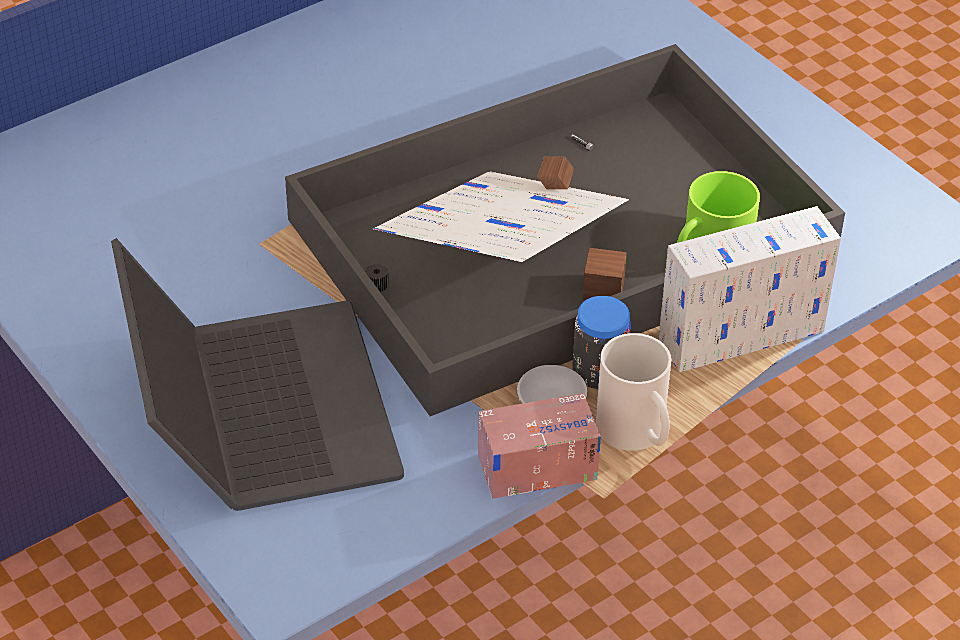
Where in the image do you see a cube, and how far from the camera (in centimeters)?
(604,273), 259.8 centimeters

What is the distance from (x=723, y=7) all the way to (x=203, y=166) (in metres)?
1.96

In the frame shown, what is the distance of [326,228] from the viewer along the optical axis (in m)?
2.62

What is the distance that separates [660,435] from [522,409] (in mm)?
162

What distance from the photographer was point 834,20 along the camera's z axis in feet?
14.63

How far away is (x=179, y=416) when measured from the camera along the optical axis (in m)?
2.33

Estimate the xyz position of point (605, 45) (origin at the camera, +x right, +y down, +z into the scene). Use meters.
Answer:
(0.182, -0.399, 3.013)

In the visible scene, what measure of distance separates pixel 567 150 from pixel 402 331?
480 mm

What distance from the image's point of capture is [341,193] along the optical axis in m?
2.74

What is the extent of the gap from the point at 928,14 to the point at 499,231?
219.7cm

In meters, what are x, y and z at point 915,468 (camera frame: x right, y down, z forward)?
(0.746, 0.254, 3.554)

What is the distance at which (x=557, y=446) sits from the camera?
2362mm

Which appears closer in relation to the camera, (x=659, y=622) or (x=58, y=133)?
(x=58, y=133)

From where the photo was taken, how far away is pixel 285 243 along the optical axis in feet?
8.87

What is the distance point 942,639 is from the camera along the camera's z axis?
3298mm

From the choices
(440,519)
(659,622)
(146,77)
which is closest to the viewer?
(440,519)

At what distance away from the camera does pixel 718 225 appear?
262.2 cm

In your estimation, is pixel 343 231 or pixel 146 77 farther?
pixel 146 77
